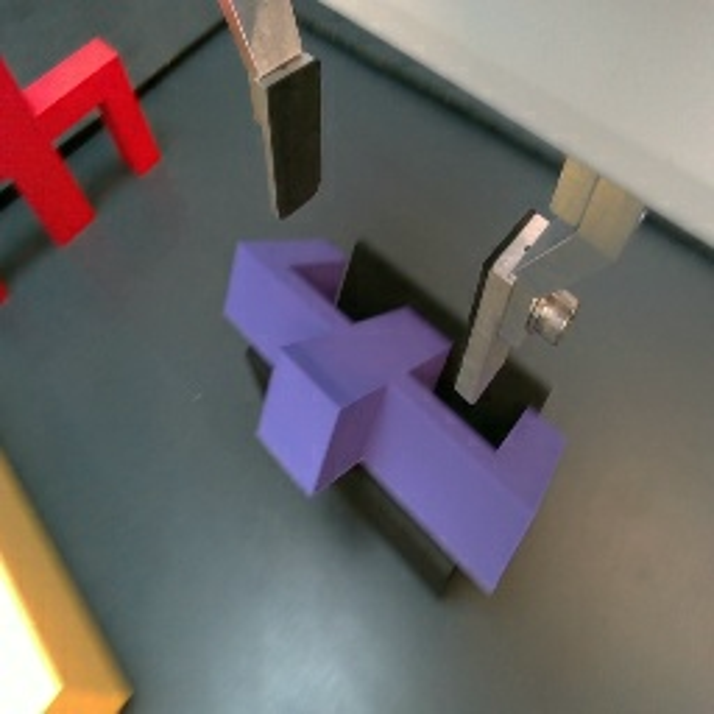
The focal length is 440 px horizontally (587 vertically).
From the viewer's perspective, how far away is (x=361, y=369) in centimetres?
17.1

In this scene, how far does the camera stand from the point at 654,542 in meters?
0.209

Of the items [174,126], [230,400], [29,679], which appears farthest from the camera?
[174,126]

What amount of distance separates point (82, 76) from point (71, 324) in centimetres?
12.7

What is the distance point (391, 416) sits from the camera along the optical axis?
175mm

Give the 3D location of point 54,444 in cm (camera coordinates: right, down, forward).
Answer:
(-17.6, 3.8, 25.9)

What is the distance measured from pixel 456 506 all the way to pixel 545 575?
7.8cm

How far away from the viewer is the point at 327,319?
0.191 m

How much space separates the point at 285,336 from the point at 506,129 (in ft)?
0.747

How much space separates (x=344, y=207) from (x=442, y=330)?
4.89 inches

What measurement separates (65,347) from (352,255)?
0.197 meters

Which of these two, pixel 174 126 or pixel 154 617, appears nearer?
pixel 154 617

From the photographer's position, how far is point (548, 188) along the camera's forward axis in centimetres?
30.8

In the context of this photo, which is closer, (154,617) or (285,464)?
(285,464)

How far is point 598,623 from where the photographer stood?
0.197 meters

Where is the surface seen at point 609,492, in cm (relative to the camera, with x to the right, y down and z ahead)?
(13.3, 5.1, 22.0)

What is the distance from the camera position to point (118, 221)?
332 millimetres

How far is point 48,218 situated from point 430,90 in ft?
0.982

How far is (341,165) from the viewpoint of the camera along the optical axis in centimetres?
33.5

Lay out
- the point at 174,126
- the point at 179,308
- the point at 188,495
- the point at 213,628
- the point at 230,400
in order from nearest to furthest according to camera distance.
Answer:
the point at 213,628, the point at 188,495, the point at 230,400, the point at 179,308, the point at 174,126

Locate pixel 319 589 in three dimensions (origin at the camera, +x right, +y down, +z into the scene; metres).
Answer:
(-0.014, 0.085, 0.214)

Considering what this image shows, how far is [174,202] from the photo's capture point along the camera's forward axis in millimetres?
335
